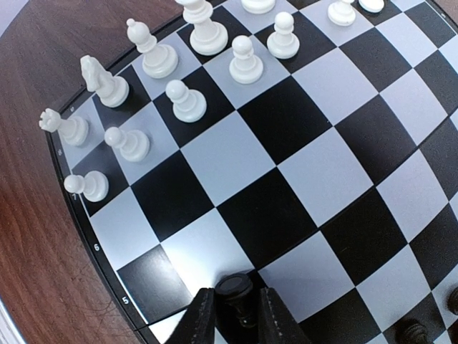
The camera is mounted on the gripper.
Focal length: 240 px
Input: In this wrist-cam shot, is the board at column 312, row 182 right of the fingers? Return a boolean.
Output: True
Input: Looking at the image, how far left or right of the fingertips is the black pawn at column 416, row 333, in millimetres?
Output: 84 millimeters to the right.
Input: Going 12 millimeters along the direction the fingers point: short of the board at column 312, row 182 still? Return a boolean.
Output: True
